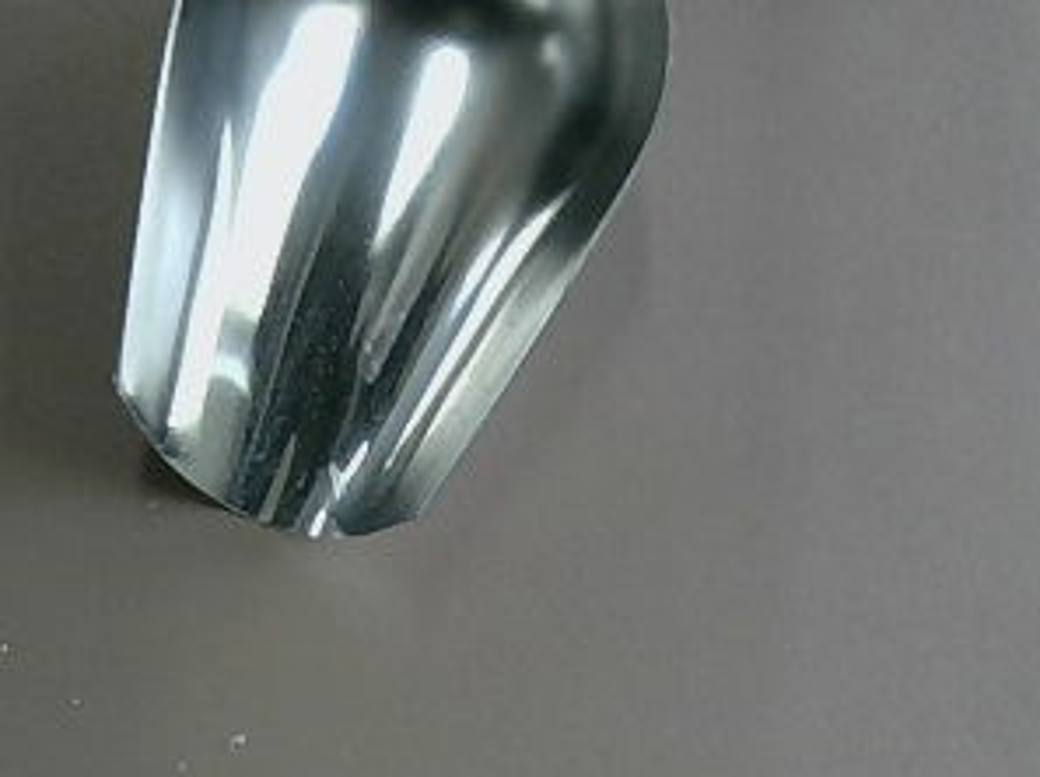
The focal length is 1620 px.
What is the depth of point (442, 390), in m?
0.329
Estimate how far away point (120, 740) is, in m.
0.343
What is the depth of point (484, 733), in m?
0.348
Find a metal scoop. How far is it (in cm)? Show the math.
Position in the image: (379, 159)
Opposite edges: (156, 103), (621, 192)
Span in pixels = sqrt((621 - 156)^2 + (192 - 103)^2) = 473 px
True span ≈ 9.3 cm
Depth = focal length * true span / span in pixels = 1620 * 9.3 / 473 = 31.9 cm
